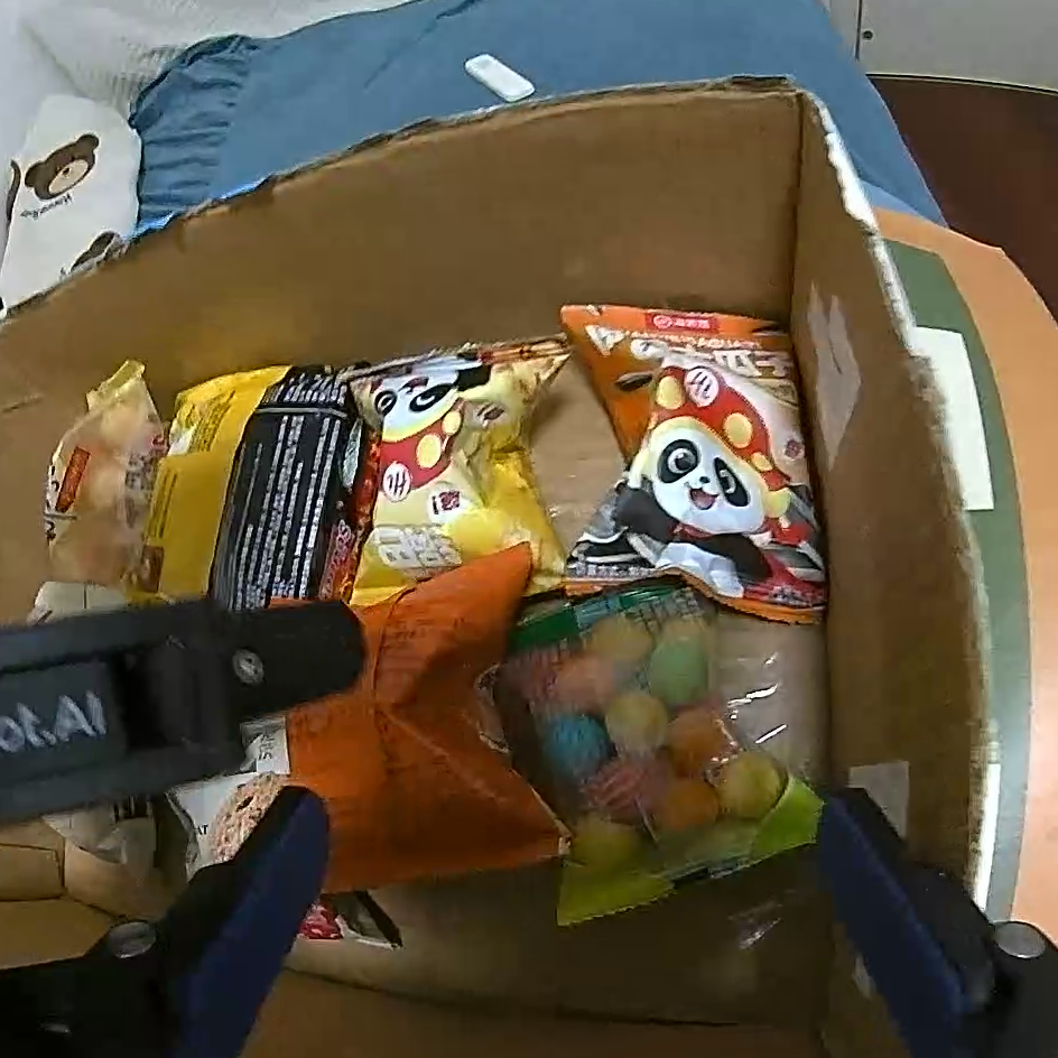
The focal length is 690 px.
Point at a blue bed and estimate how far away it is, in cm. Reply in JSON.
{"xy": [577, 38], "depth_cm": 79.7}
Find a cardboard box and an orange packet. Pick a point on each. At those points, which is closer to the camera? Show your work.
Cardboard box: at (891, 565), depth: about 13.2 cm
Orange packet: at (443, 744), depth: about 16.2 cm
Depths: 13.2 < 16.2
Closer to the camera: cardboard box
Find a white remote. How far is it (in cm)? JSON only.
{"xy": [499, 77], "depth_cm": 80.7}
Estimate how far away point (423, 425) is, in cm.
19.5
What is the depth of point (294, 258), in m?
0.20
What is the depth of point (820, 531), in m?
0.20
